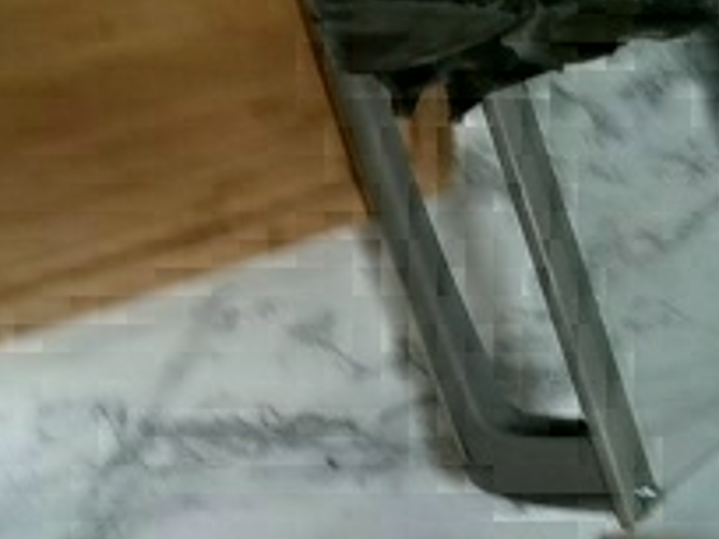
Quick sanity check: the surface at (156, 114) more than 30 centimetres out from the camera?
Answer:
Yes.
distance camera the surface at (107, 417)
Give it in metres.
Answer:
Roughly 0.370 metres.
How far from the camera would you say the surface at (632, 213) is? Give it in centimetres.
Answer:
Roughly 46.9 centimetres.
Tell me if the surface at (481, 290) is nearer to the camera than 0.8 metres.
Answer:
Yes.
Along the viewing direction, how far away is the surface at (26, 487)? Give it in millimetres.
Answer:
Roughly 356 millimetres.
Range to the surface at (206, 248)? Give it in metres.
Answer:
Roughly 0.371 metres.
